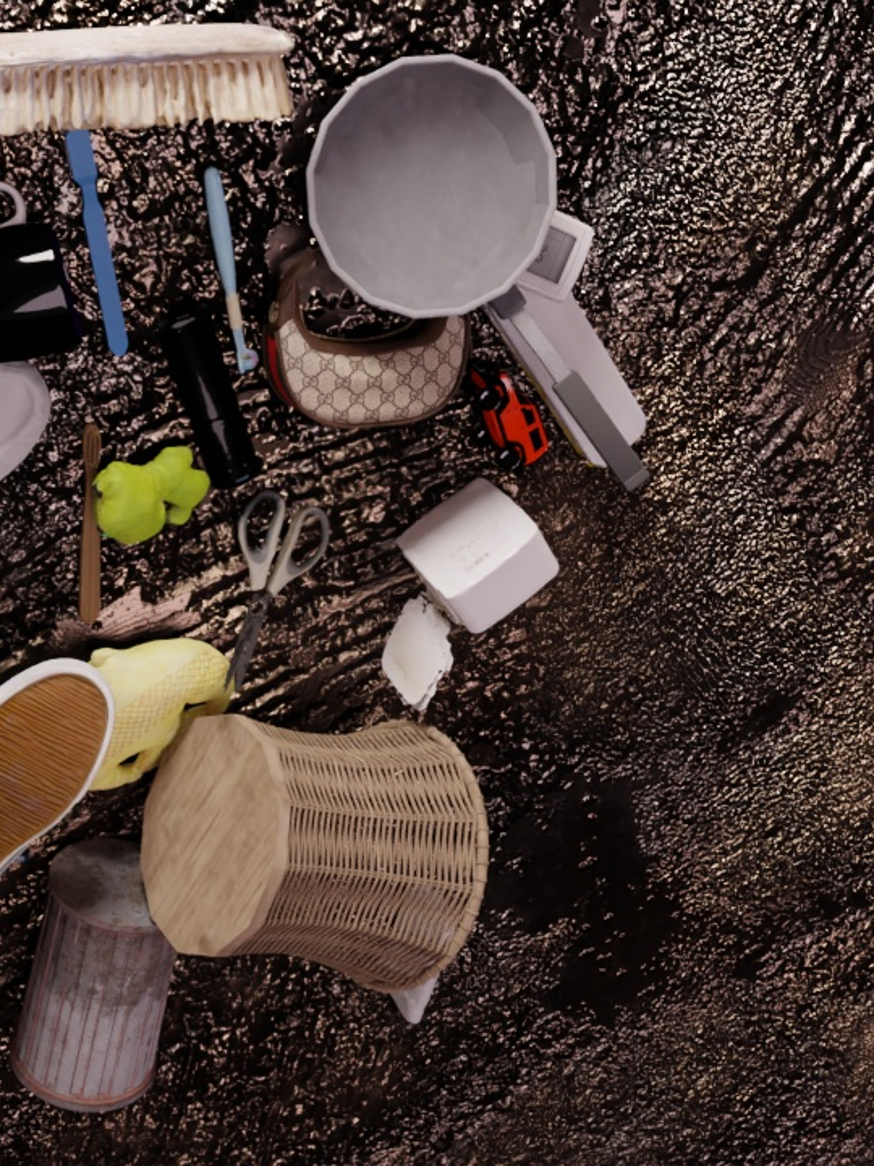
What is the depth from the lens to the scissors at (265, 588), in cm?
119.1
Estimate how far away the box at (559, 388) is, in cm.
119.6
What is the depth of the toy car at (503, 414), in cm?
118.6
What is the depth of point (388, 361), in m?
1.077
